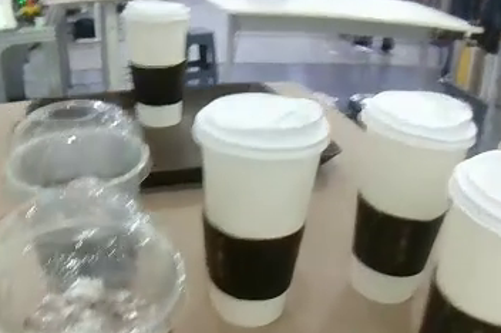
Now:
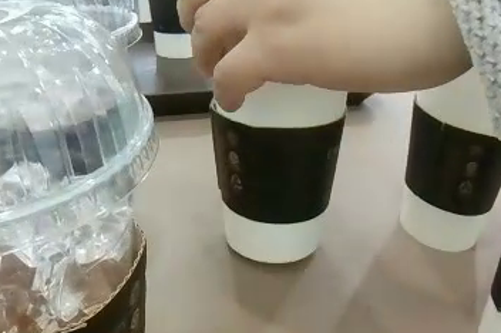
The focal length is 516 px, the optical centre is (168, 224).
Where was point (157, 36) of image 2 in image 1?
[140, 106]
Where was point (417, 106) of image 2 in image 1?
[360, 195]
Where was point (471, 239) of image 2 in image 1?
[408, 293]
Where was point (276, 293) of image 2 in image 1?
out of view
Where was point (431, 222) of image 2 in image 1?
[374, 282]
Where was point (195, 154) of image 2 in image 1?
[182, 223]
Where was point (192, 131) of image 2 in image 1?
[177, 202]
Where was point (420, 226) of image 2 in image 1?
[366, 285]
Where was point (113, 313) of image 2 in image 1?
out of view
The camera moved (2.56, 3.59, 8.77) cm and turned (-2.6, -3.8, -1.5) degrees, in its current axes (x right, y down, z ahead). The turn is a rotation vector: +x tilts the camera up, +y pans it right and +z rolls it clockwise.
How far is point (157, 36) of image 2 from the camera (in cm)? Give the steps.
Same point in image 1: (140, 106)
Lens distortion: too large to triangulate
Estimated depth ≈ 61.6 cm
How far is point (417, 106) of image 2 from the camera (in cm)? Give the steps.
Same point in image 1: (360, 195)
Lens distortion: too large to triangulate
Estimated depth ≈ 28.9 cm
